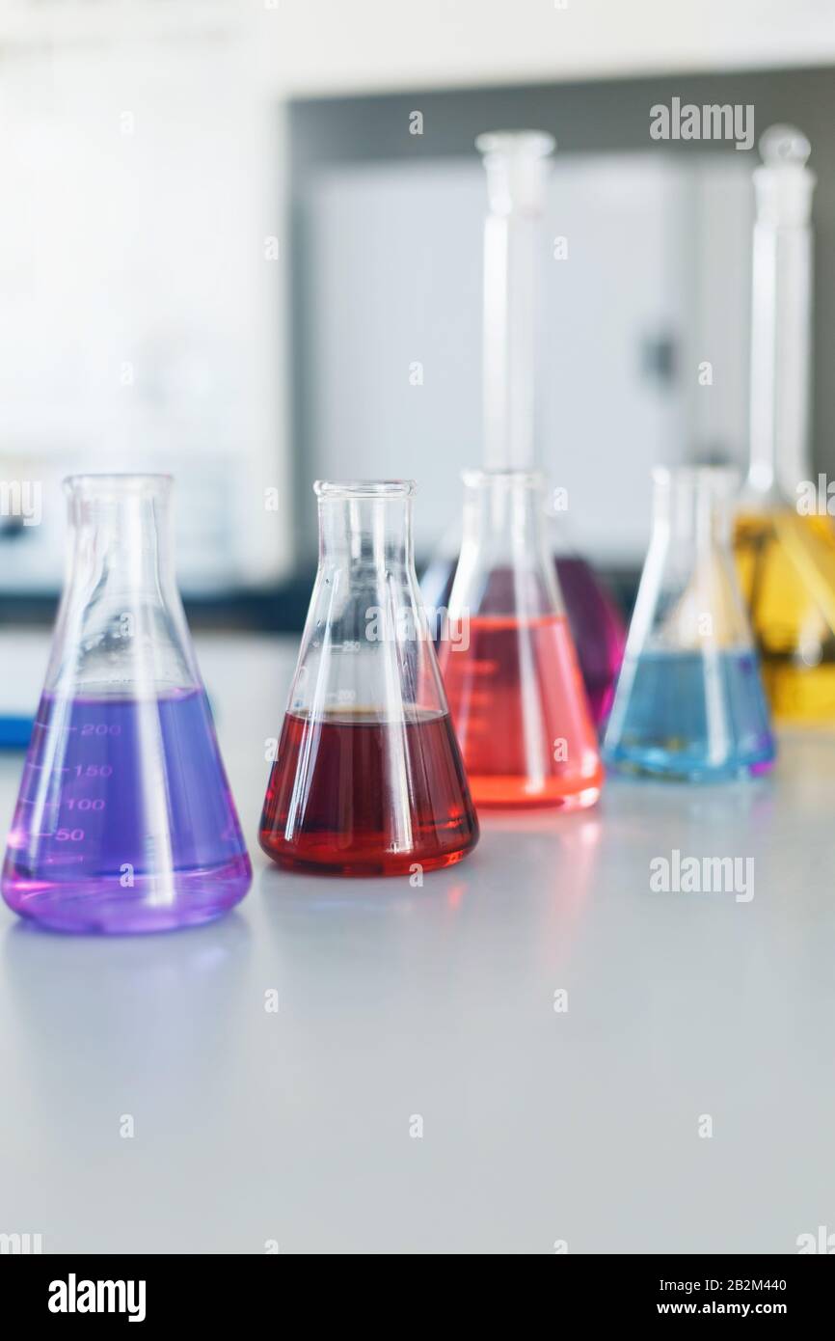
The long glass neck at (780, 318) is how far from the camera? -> It's about 1.074 metres away.
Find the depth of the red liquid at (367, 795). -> Around 0.797 metres.
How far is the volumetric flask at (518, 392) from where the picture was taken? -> Its depth is about 0.961 metres.
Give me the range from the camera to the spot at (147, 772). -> 0.765 metres from the camera.
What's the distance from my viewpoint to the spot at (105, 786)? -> I'd estimate 0.763 metres.
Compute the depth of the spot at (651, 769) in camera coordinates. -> 0.970 metres.
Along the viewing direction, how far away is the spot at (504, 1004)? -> 0.714 metres or so.
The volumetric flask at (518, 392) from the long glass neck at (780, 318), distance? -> I get 0.179 metres.
